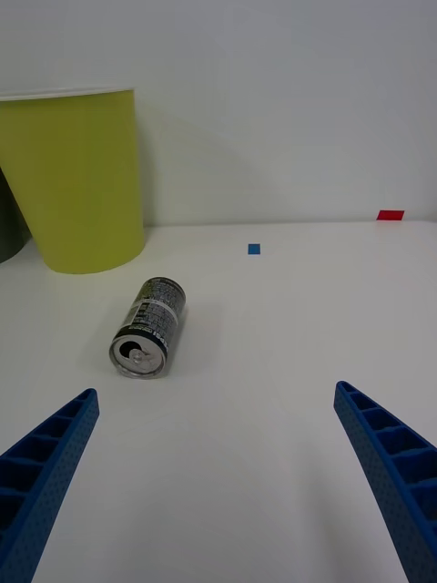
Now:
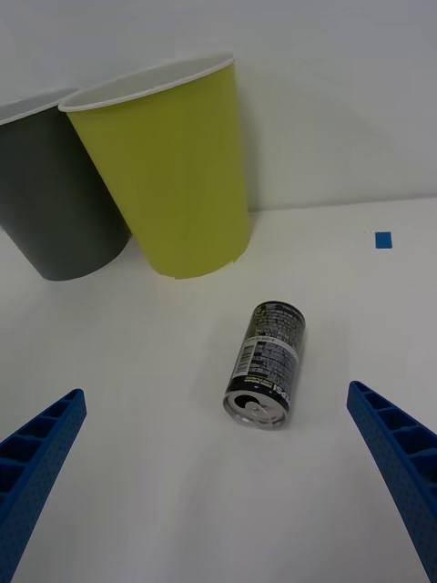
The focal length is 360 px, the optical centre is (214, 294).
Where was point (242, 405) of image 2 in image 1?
[126, 355]
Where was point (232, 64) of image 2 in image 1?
[131, 90]
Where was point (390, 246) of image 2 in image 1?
[258, 253]
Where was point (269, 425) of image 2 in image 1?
[149, 375]
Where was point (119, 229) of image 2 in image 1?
[16, 231]
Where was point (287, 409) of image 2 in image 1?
[165, 355]
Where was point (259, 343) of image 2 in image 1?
[143, 304]
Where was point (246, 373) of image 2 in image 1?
[130, 324]
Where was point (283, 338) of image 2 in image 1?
[164, 301]
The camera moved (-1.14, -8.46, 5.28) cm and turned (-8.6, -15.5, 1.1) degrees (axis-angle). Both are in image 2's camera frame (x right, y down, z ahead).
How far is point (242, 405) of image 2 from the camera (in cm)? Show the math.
Match in image 1: (126, 355)
Lens distortion: small
With the camera's turn undone = (126, 355) rotated by (8.6, 15.5, -1.1) degrees = (226, 300)
Disparity in y = 300 - 405 = -105 px
Pixels from centre = 300 - 294 = 6 px
Depth = (focal length · move down - pixels from centre · move ahead) / disparity = (360 · (-8.46) - 6 · 5.28) / (-105) = (-3045.6 - 31.68) / (-105) = -3077.28 / (-105) = 29.3 cm
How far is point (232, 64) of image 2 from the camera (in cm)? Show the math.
Match in image 1: (131, 90)
Lens distortion: small
With the camera's turn undone = (131, 90) rotated by (8.6, 15.5, -1.1) degrees = (222, 19)
Disparity in y = 19 - 64 = -45 px
Pixels from centre = 19 - 294 = -275 px
Depth = (focal length · move down - pixels from centre · move ahead) / disparity = (360 · (-8.46) - (-275) · 5.28) / (-45) = (-3045.6 - (-1452)) / (-45) = -1593.6 / (-45) = 35.4 cm
